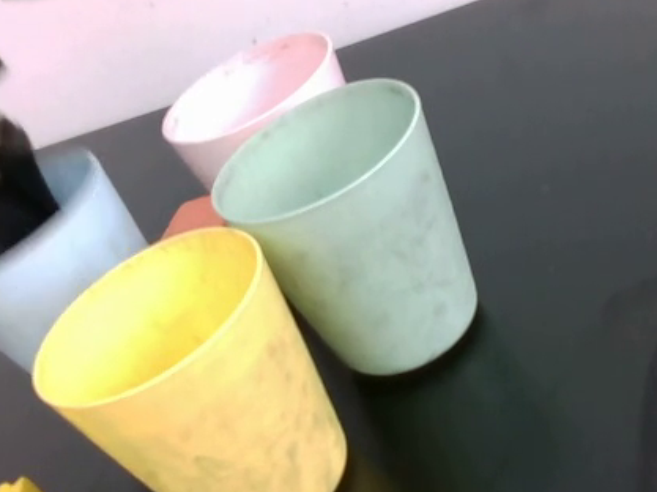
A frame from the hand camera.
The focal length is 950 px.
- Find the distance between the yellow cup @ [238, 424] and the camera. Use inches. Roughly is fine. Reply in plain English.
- Depth: 11 inches.
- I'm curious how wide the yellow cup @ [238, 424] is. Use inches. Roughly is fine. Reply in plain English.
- Approximately 3 inches.
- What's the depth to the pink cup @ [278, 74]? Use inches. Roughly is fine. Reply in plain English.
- The camera is 16 inches from the pink cup @ [278, 74].
